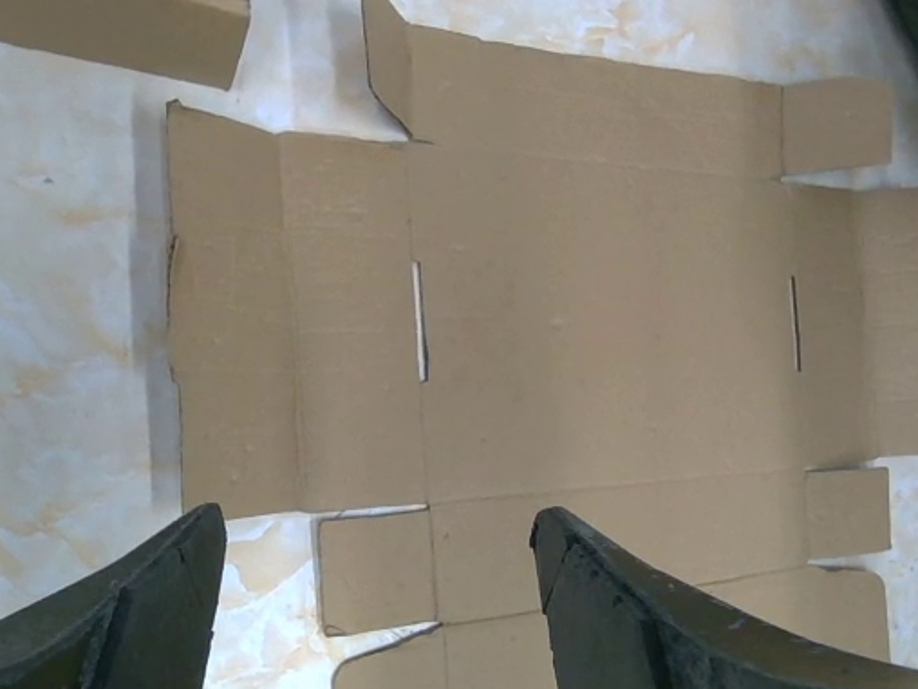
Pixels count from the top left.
Which way should I jog the tool to line it up with the cardboard at [190, 40], left or right?
A) left
B) right
Answer: A)
Relative to the gripper, is the slit at [416, 266] on the left?
A) No
B) Yes
Answer: A)
The slit at [416, 266]: still ahead of the fingertips after they advance 100 mm in the direction they face?
A) No
B) Yes
Answer: B)
Approach-axis distance from fingertips to the cardboard at [190, 40], please.
A) 109 mm
B) 222 mm
Answer: B)
